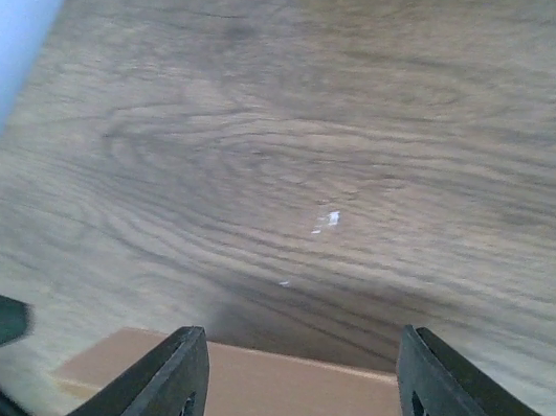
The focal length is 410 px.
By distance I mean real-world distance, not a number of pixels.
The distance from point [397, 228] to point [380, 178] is forty-two millimetres.
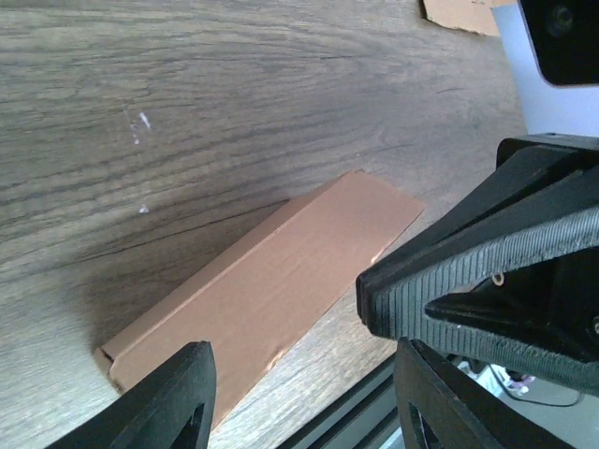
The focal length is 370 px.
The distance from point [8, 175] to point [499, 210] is two hundred forty-seven millimetres.
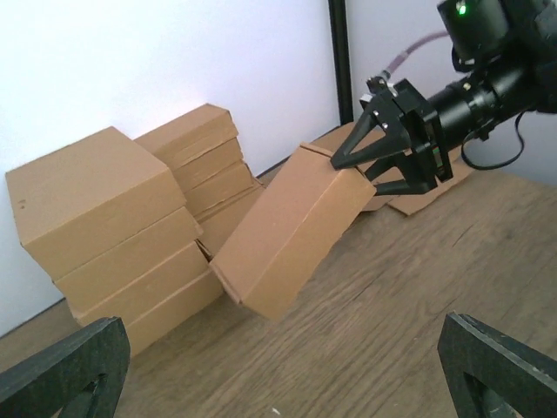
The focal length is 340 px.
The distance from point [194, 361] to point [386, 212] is four hundred twenty-three millimetres.
